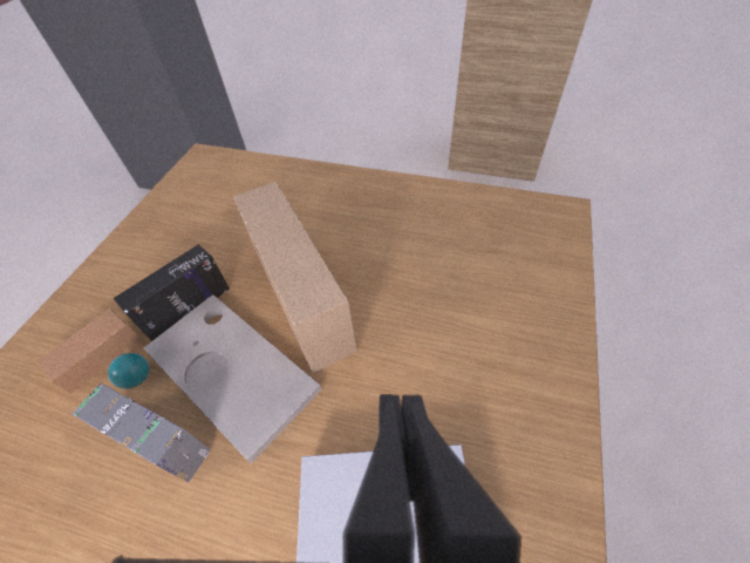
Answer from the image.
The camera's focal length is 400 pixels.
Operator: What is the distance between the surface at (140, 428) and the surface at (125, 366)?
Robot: 106 millimetres.
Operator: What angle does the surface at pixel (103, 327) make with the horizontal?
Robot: 0°.
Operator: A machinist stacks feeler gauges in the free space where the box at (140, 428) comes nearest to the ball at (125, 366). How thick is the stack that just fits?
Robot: 18 millimetres.
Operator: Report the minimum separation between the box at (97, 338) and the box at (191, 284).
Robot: 8 millimetres.
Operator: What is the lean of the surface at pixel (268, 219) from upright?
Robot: 90°.
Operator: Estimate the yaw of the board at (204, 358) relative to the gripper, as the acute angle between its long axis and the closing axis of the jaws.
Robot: 39°.
